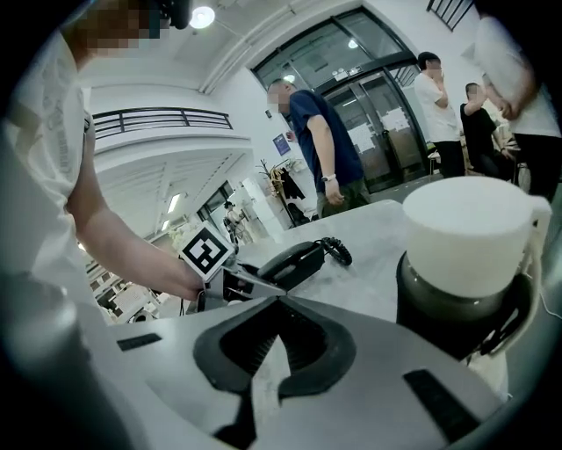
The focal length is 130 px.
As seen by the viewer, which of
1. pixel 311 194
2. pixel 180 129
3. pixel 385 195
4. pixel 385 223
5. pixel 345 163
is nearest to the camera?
pixel 385 223

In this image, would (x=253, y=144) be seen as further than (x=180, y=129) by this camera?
Yes

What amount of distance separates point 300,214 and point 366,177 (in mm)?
1724

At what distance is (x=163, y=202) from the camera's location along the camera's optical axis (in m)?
2.94

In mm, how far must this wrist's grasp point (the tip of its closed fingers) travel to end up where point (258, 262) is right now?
457

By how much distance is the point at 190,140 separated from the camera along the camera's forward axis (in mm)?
1837

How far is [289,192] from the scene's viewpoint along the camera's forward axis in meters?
2.96

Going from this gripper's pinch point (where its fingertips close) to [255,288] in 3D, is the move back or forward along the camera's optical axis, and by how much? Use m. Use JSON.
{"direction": "forward", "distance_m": 0.104}

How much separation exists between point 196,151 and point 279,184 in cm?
177.7

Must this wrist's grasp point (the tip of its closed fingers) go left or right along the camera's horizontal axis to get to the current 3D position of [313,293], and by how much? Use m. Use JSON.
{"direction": "right", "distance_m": 0.074}

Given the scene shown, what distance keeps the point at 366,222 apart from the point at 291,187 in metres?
2.57

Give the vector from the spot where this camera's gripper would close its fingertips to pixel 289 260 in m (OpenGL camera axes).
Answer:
(0.022, -0.007, -0.133)

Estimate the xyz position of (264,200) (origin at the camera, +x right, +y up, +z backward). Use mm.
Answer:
(-386, 624, -3038)

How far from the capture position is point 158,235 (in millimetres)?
3821

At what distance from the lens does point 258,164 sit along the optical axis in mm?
3167

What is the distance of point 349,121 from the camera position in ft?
7.28

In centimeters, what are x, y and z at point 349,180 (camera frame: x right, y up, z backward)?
(40.3, 28.1, -71.9)

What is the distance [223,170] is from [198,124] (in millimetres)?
1558

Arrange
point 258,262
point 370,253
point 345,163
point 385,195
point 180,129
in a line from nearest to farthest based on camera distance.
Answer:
point 370,253, point 258,262, point 345,163, point 180,129, point 385,195

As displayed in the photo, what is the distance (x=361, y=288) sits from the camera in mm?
206

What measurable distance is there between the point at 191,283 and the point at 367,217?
0.53 meters

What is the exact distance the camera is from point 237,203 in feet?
12.07

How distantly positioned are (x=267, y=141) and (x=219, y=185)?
7.407 feet

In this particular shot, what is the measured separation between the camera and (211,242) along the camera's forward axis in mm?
182

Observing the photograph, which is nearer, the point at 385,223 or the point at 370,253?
the point at 370,253

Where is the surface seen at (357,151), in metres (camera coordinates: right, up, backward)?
(1.651, 1.644, -2.413)

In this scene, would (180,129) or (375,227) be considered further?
(180,129)
